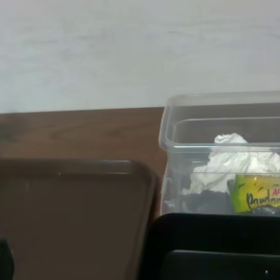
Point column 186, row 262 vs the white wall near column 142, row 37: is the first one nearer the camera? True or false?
true
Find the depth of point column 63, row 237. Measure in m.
Approximately 0.335 m.
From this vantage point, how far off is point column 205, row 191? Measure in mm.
Looks like 342 mm.
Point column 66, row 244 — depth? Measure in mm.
325 mm or so.
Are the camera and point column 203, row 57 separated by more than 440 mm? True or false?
true
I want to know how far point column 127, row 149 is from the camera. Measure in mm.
Close to 489 mm.
